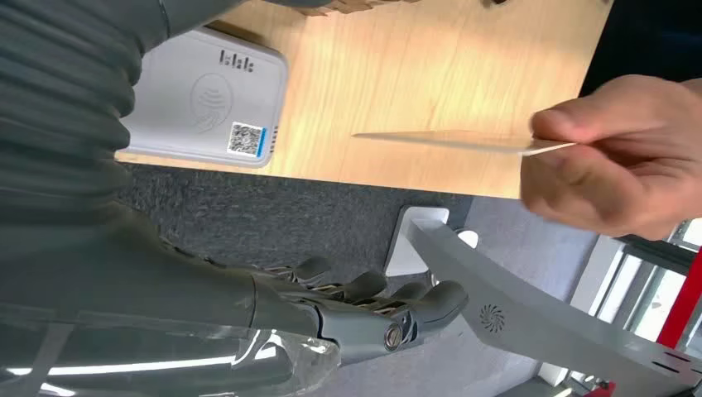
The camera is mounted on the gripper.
Depth-wise, how much farther is the point at (334,232) than the white card reader seen at (206,95)? A rough figure will do.
104 cm, approximately.
Range to the point at (293,24)? A rough figure will do.
I'd estimate 27 cm.
Between the point at (636,270) and the point at (453,62), what's closest to the camera?
The point at (453,62).
Which object lies further away from the lens, the point at (427,74) or the point at (501,371)?
The farther one is the point at (501,371).
How far away does the point at (596,276) sit from the point where this was shot? A rough figure will do.
That's 252 cm.
What's the as-the-crow-flies distance from the point at (501,371) to the white card reader seen at (206,95)? A rough figure will do.
I'd say 272 cm.
